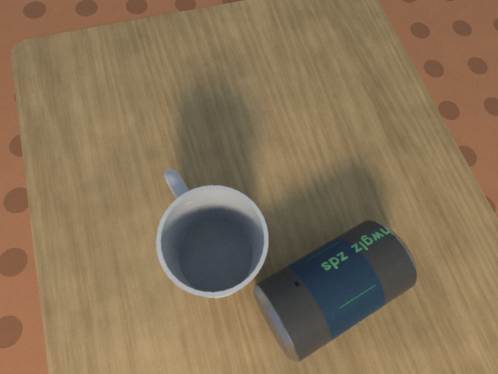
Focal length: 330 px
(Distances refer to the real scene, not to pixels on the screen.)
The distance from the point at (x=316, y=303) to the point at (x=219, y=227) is 117 mm.
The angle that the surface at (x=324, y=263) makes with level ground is 40 degrees.
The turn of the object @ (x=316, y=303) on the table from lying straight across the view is 29 degrees.
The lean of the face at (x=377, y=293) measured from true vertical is 58 degrees.
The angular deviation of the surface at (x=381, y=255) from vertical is 83 degrees.
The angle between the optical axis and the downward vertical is 19 degrees.
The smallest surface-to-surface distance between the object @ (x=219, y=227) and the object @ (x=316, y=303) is 6 mm.
